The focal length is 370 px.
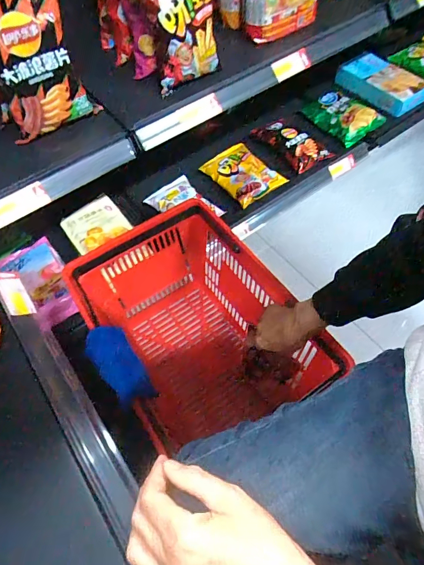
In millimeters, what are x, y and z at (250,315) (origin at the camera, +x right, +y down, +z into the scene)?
(81, 70, 788)

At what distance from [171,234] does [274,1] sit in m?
0.510

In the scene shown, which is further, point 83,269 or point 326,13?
point 326,13

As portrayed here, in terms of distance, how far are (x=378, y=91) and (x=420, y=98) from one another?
12.2 cm

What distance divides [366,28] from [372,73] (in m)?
0.327

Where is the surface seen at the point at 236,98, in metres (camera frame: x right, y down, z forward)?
(0.050, -0.372, 0.750)

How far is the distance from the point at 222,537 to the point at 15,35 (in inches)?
26.79

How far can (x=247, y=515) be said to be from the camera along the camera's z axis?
0.922 ft

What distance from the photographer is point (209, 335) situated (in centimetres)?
88.1

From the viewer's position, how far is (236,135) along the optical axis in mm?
1055

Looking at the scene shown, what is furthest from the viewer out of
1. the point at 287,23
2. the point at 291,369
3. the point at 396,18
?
the point at 396,18

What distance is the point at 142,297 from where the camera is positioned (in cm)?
87.5

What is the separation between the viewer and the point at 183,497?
307 millimetres

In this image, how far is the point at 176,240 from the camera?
2.685 ft

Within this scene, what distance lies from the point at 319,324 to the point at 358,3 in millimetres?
846

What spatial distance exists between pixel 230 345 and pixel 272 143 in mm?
559

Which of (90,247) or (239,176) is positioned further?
(239,176)

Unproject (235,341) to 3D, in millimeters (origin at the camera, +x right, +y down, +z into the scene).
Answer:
(54, 138, 870)

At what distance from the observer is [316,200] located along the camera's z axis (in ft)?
3.355

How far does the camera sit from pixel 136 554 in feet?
0.949

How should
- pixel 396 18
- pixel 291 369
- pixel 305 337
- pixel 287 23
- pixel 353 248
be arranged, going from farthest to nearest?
pixel 353 248 → pixel 396 18 → pixel 287 23 → pixel 291 369 → pixel 305 337

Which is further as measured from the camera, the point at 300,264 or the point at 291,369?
the point at 300,264

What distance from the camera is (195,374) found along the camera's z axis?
84.1 centimetres
